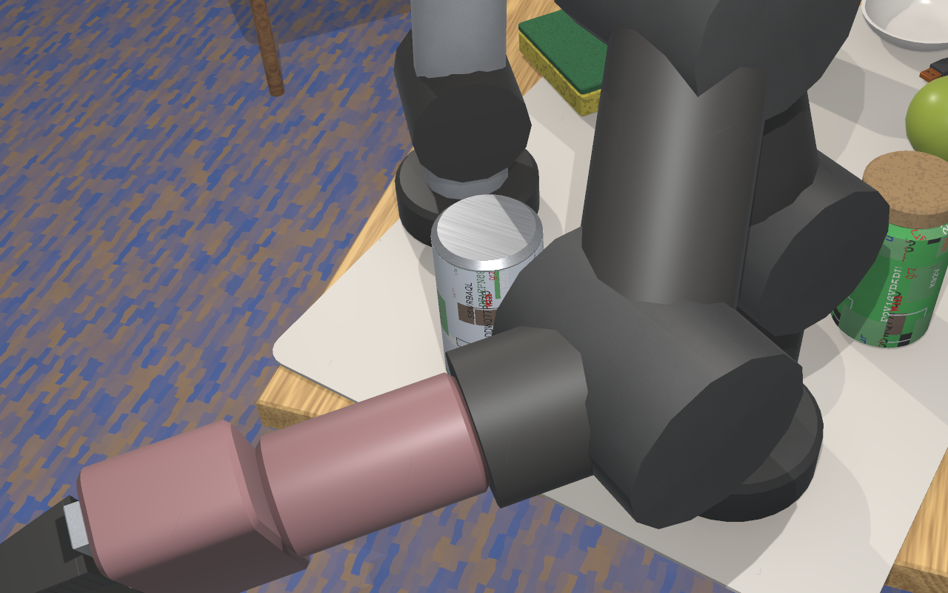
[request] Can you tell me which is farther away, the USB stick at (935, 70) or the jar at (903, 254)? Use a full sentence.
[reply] Ranking the USB stick at (935, 70) and the jar at (903, 254) by depth, the farther comes out as the USB stick.
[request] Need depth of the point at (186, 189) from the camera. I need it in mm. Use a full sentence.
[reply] From the viewpoint of this photo, the point at (186, 189) is 2020 mm away.
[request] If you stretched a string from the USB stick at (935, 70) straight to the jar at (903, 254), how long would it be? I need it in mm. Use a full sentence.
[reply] Measured point to point, the USB stick at (935, 70) and the jar at (903, 254) are 330 mm apart.
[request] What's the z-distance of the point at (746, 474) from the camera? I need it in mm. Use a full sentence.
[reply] Measured from the camera, the point at (746, 474) is 459 mm away.
